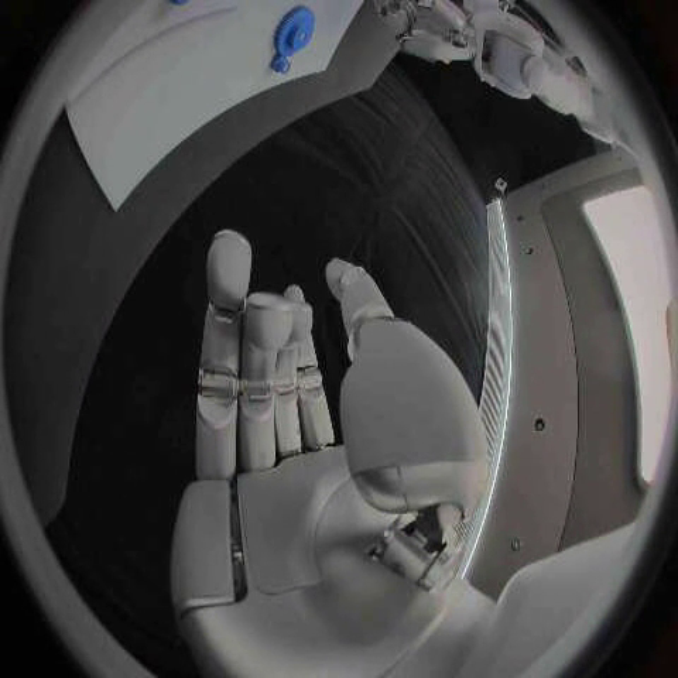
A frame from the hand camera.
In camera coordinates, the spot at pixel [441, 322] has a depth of 45 inches.
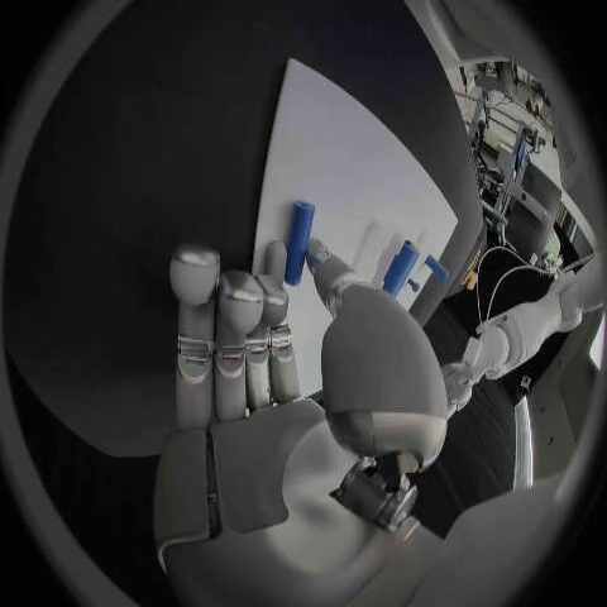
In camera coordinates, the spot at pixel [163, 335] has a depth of 5 inches.
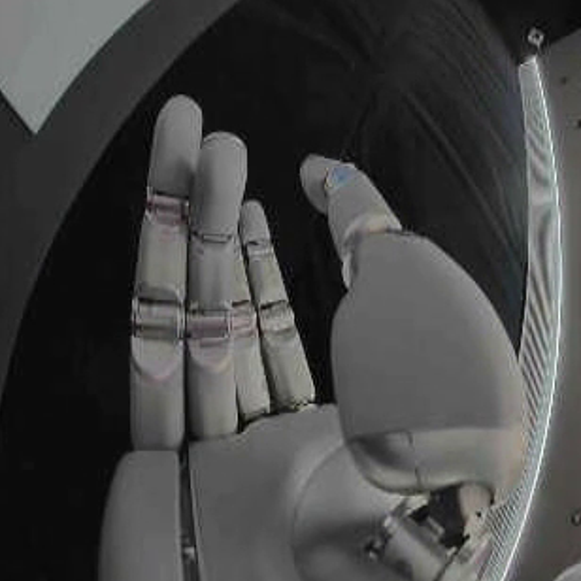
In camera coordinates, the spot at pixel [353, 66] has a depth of 29 inches.
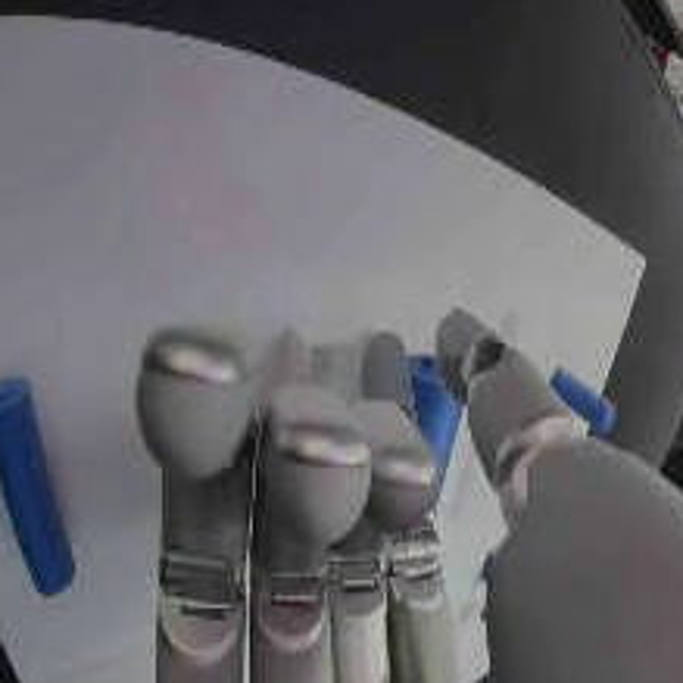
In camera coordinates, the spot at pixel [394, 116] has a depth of 6 inches.
